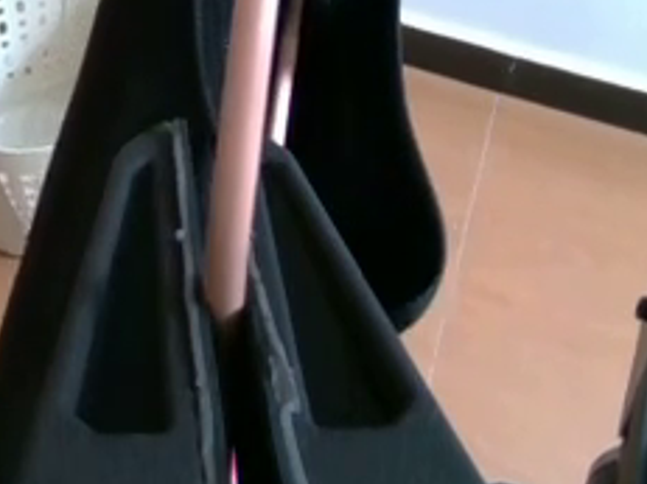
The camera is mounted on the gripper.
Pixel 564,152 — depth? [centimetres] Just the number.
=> 161.7
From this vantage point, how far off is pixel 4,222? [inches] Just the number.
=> 49.3
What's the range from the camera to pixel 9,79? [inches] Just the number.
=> 55.4
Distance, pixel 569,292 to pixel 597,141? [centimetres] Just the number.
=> 30.6
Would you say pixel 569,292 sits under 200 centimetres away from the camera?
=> Yes.
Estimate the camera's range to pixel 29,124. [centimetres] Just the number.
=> 143.8
